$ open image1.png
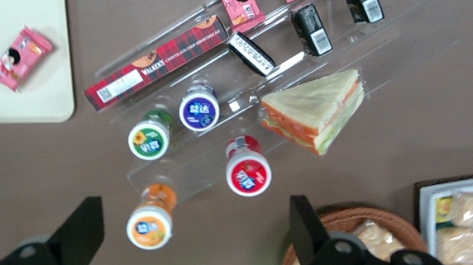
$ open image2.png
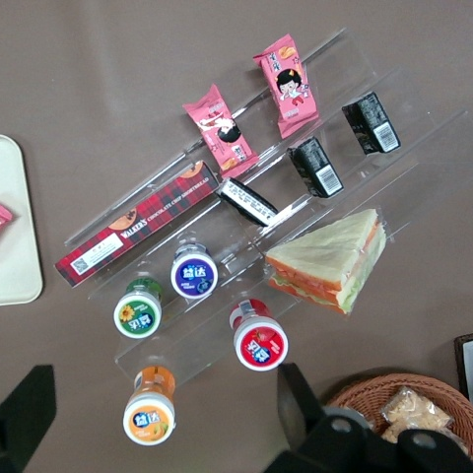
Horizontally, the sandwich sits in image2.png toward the right.
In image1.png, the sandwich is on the right.
